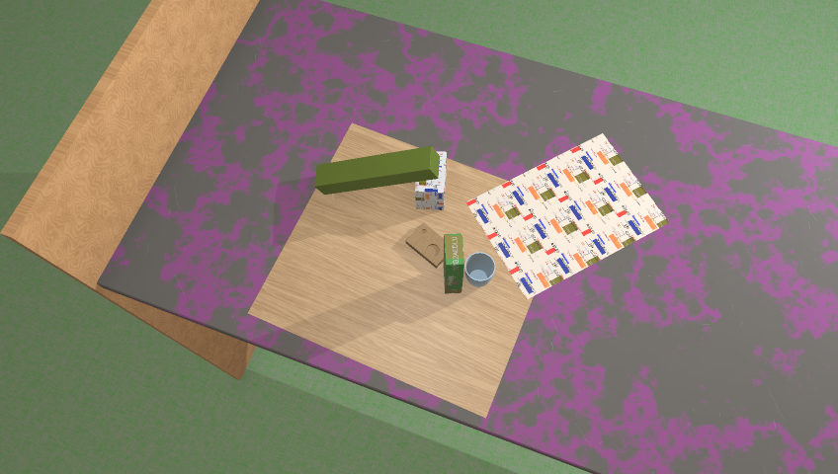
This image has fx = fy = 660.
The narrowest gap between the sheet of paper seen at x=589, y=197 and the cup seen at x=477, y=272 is 1.4 in.
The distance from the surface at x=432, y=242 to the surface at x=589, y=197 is 11.8 in.
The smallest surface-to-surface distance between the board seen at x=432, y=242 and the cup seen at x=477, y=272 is 1.8 in.
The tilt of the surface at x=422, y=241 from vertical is 89 degrees.
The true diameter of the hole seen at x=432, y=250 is 0.9 in.
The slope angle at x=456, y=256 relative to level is 0 degrees.
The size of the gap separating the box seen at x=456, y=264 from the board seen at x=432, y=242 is 0.2 in.
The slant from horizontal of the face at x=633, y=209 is 0 degrees.
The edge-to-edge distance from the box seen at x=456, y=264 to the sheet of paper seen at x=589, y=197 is 2.7 in.
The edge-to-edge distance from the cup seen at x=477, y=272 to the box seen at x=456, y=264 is 0.2 in.
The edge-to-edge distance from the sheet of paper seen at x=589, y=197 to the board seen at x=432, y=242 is 2.5 in.
